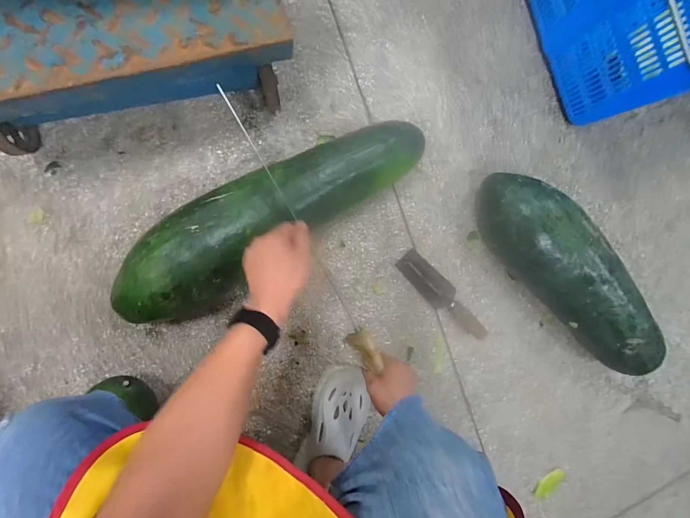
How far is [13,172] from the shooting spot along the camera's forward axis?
1.822 ft

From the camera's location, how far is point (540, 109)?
0.723m

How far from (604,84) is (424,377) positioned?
0.693 metres

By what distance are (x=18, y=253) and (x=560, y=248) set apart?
98.0 centimetres

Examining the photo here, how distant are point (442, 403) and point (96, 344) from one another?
0.716 m

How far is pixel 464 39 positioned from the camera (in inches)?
26.56

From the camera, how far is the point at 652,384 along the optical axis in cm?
80.7

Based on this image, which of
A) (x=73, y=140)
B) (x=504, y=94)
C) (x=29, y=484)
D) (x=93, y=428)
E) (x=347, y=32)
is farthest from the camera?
(x=504, y=94)

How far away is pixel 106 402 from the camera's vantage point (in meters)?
0.383

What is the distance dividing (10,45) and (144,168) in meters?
0.218

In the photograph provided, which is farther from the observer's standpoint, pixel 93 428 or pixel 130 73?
pixel 130 73

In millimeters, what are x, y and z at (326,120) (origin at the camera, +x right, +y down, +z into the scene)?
(-37, -276, 634)

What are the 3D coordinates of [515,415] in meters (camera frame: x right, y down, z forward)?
(0.409, 0.375, 0.763)

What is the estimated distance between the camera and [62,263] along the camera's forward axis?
57.1 cm

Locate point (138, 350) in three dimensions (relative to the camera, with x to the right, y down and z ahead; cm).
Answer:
(-38.8, 17.2, 59.9)

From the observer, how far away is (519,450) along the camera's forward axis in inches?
29.76

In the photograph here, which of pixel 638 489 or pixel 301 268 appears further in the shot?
pixel 638 489

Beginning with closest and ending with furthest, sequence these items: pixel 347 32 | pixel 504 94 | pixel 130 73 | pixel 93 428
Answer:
pixel 93 428 < pixel 130 73 < pixel 347 32 < pixel 504 94

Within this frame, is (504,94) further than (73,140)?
Yes

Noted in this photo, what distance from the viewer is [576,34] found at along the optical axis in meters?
0.629

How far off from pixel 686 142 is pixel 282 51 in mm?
971

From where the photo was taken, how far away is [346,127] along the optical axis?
0.637 metres

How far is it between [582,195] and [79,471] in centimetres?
98.8
